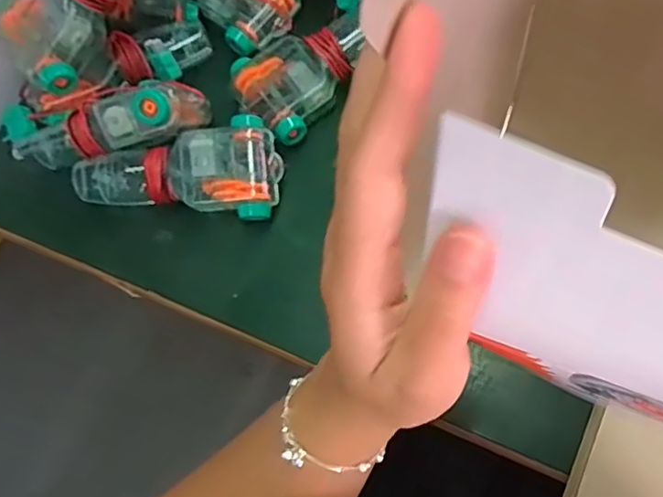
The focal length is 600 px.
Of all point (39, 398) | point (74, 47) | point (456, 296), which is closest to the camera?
point (456, 296)

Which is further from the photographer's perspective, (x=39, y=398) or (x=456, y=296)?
(x=39, y=398)

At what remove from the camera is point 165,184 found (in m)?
0.408

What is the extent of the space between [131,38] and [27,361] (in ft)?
3.407

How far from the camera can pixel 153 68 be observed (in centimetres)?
44.7

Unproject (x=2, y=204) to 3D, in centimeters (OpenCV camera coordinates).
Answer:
(-21.6, -2.5, 47.3)

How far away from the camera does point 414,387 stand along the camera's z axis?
0.193 metres

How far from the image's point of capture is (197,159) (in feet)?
1.360

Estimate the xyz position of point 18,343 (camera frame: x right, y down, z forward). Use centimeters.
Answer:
(-58.8, 19.9, 131.2)

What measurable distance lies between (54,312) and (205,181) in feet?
3.415

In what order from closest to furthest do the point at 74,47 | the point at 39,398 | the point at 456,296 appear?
1. the point at 456,296
2. the point at 74,47
3. the point at 39,398

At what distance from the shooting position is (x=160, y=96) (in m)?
0.402

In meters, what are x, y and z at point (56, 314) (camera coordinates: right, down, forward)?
(-0.525, 0.146, 1.327)

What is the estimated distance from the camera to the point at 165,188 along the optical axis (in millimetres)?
410

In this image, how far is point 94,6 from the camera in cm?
42.4

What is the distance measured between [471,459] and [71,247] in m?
0.350

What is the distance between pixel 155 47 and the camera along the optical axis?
1.432 ft

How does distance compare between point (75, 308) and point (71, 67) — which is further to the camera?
point (75, 308)

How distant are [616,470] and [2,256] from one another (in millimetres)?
1278

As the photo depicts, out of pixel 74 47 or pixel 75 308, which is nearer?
pixel 74 47

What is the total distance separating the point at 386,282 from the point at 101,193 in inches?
11.55

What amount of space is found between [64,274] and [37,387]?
23.2 centimetres

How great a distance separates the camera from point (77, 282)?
4.368 ft
